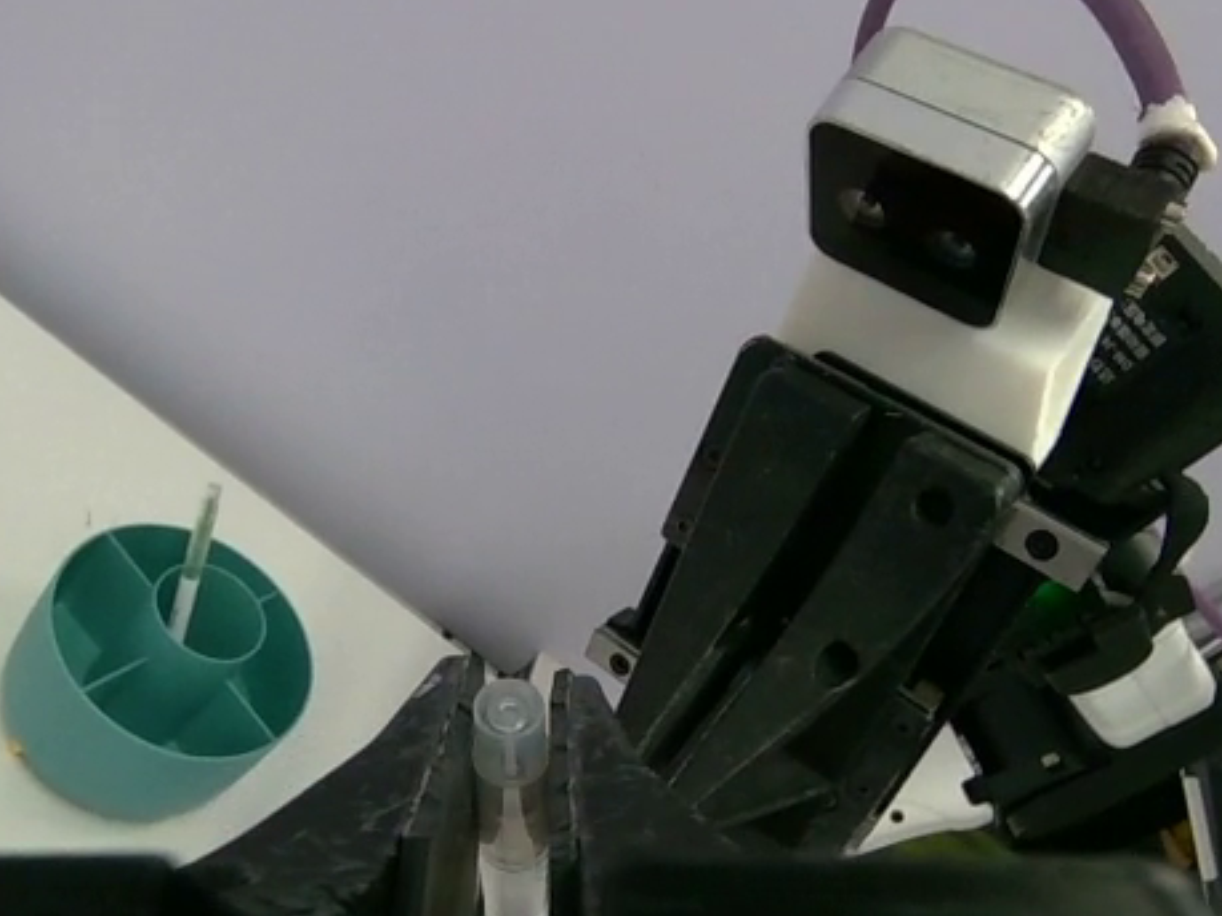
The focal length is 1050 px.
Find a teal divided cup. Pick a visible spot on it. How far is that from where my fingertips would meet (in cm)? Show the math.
Where the fingertips would meet: at (516, 691), depth ≈ 14.9 cm
Teal divided cup: at (214, 696), depth ≈ 56.3 cm
Forward = object depth - fingertip depth = 56.3 - 14.9 = 41.4 cm
Right of the fingertips ≈ -18.0 cm
Down from the fingertips ≈ 4.9 cm
Distance = sqrt(forward^2 + right^2 + down^2) = sqrt(41.4^2 + (-18.0)^2 + 4.9^2) = 45.4 cm
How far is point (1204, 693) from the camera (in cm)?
47.5
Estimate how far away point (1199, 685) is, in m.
0.468
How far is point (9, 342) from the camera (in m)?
0.722
